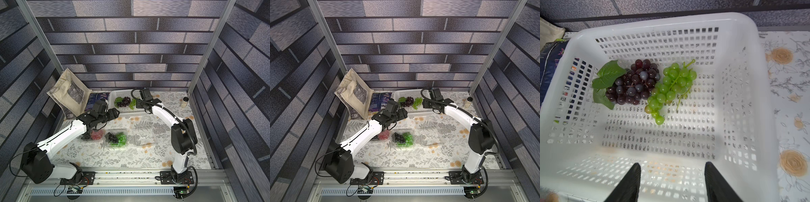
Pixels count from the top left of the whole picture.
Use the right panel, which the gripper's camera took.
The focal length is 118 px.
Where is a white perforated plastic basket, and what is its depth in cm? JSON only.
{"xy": [763, 104], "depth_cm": 14.5}
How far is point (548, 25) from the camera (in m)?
0.41
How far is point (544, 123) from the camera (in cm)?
20.1
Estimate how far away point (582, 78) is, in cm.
25.7
